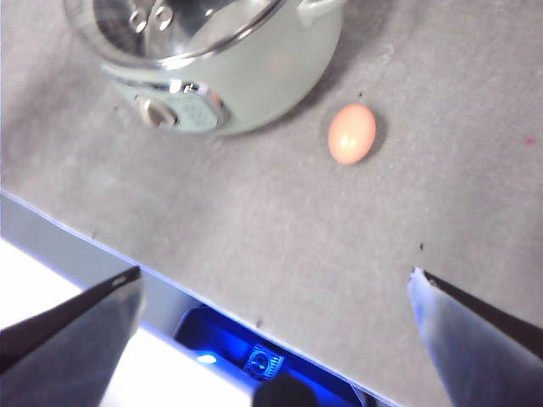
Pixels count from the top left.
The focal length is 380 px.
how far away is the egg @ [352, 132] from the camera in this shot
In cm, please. It's about 34.6 cm away.
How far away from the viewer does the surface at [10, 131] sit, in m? Close to 0.514 m.
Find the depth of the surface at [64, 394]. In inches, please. The surface at [64, 394] sits about 3.4 in away.
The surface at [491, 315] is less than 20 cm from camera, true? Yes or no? Yes.
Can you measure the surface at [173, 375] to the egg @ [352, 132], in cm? approx 28.2 cm
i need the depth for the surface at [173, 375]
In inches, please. Around 14.3 in.
